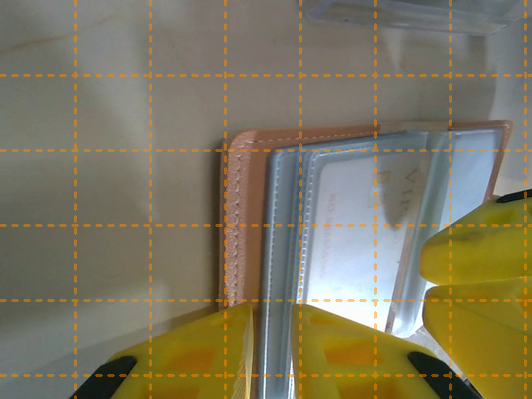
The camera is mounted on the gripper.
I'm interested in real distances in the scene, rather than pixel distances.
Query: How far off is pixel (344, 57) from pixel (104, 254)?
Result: 3.3 inches
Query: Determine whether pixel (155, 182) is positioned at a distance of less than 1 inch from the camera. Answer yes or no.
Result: no
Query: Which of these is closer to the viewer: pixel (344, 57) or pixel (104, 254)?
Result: pixel (104, 254)
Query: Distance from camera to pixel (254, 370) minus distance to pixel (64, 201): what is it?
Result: 1.6 inches
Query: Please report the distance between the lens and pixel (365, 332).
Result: 2.8 inches
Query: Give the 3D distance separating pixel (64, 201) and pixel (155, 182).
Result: 0.7 inches
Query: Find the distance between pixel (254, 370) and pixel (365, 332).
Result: 2.0 inches
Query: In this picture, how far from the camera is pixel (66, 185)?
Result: 2.5 inches
